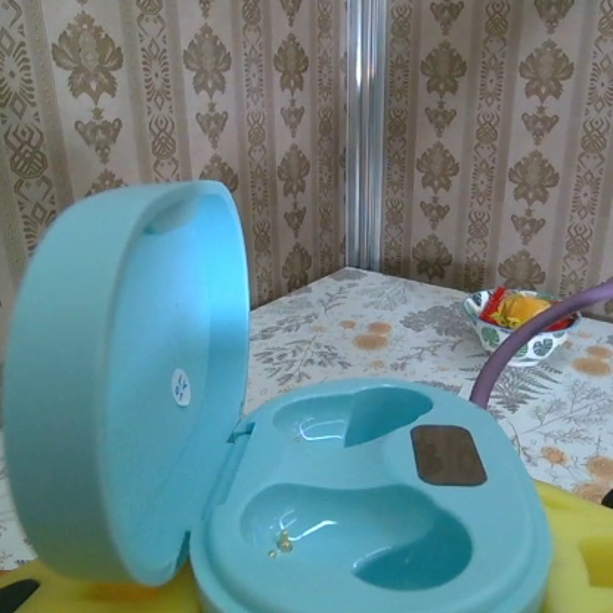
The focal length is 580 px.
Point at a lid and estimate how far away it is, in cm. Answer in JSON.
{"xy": [124, 380], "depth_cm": 6.3}
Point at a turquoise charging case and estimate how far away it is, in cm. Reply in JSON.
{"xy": [361, 514], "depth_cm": 6.7}
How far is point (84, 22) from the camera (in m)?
0.49
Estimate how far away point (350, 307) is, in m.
0.75
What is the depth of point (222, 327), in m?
0.09
